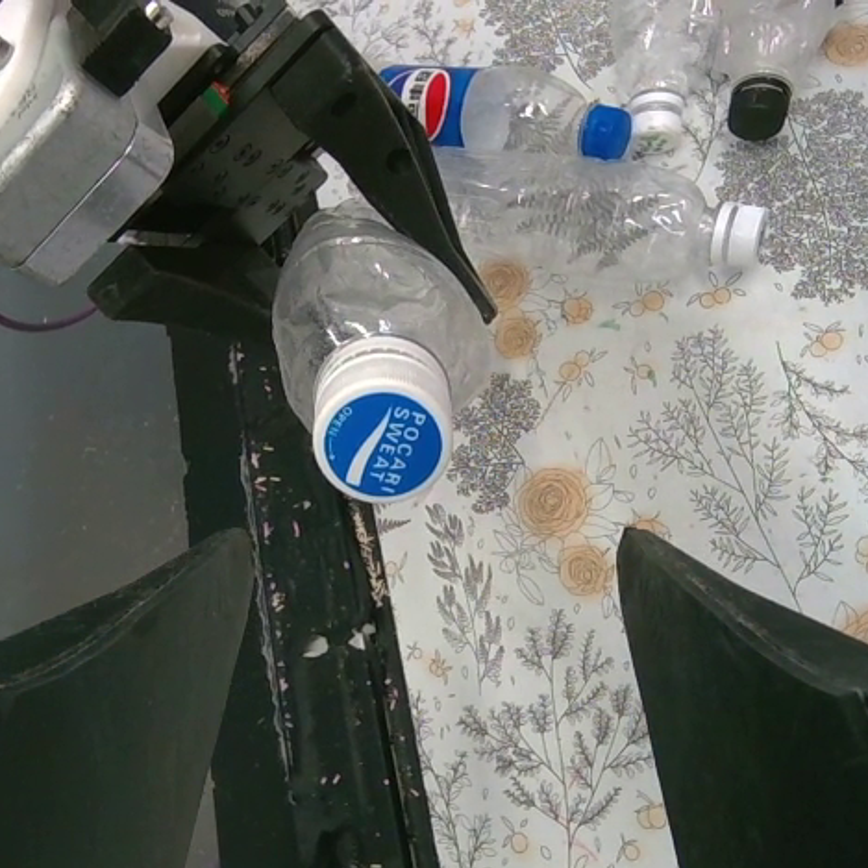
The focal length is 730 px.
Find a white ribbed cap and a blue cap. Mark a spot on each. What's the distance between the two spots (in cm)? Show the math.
White ribbed cap: pixel (380, 402), depth ≈ 14.7 cm
Blue cap: pixel (607, 128), depth ≈ 40.8 cm
Difference across the image ≈ 20.2 cm
Depth difference = 40.8 - 14.7 = 26.1 cm
Total distance = √(difference across the image² + depth difference²) = √(20.2² + 26.1²) = 33.0 cm
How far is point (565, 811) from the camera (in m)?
0.352
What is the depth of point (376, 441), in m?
0.150
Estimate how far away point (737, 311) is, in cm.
38.9
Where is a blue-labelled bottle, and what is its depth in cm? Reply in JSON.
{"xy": [380, 334], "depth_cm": 17.3}
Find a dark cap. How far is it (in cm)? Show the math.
Location: (759, 106)
Edges: (732, 103), (786, 114)
Size in pixels = √((786 - 732)² + (114 - 103)²) = 55 px
Physical size ≈ 2.9 cm
Depth = focal length × physical size / size in pixels = 730 × 2.9 / 55 = 38.5 cm
